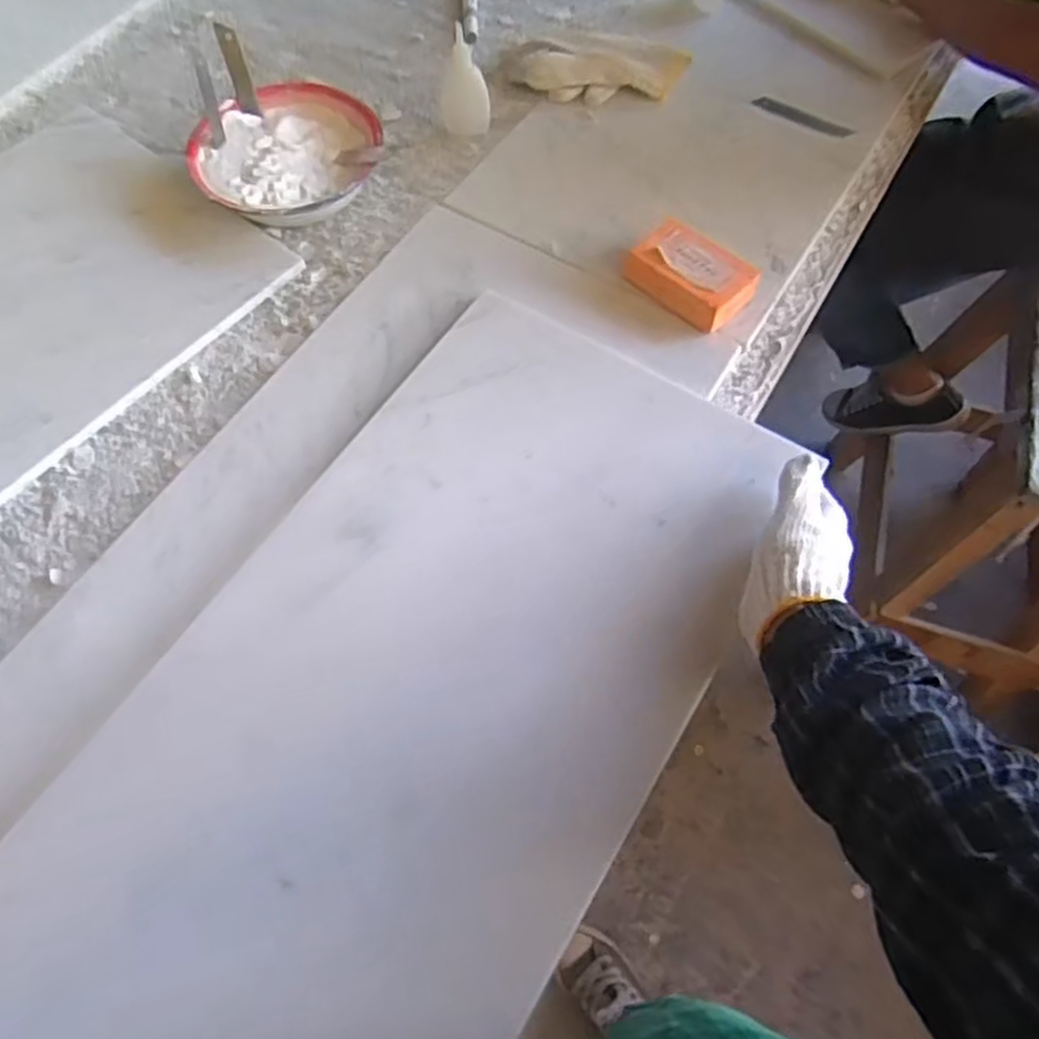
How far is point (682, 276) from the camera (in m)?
0.63
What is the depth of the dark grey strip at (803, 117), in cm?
77.8
